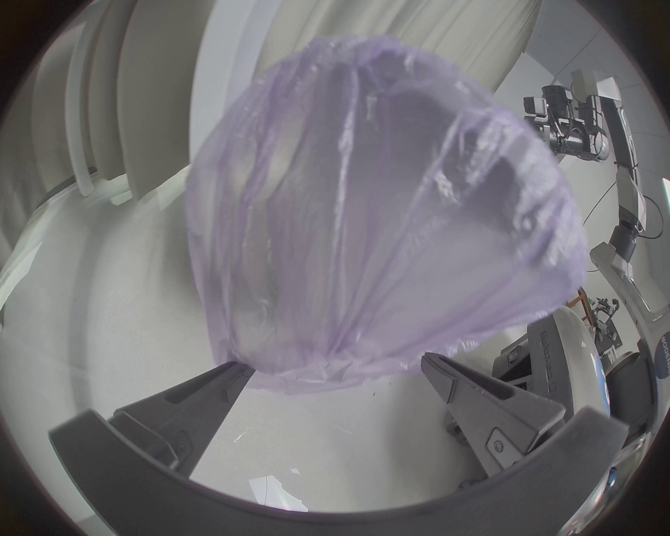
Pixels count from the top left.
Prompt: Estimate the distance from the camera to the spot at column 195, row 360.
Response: It's about 150 millimetres away.

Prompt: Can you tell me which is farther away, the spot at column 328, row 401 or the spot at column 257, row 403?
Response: The spot at column 328, row 401, I'd say.

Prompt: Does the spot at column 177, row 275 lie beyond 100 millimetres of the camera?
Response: Yep.

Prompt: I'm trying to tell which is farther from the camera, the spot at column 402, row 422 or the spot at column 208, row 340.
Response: That's the spot at column 402, row 422.

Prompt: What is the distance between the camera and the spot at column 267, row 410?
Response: Depth: 153 millimetres.

